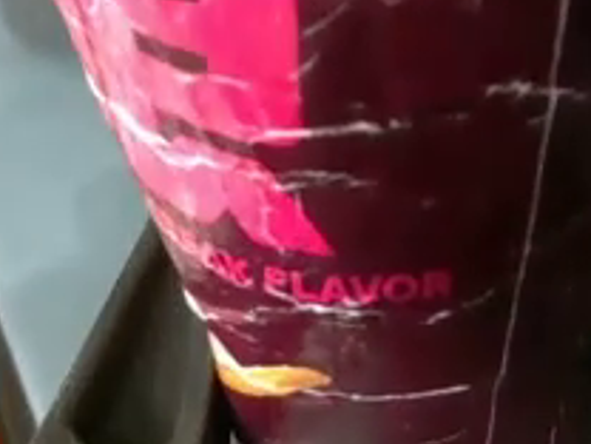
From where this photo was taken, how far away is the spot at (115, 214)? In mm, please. 213 mm.
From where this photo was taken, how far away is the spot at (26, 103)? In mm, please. 235 mm.
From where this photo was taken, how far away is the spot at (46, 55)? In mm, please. 244 mm.
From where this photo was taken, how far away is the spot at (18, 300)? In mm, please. 203 mm.
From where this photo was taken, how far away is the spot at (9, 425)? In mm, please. 187 mm.
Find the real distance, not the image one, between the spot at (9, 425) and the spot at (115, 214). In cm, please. 5.2 cm.
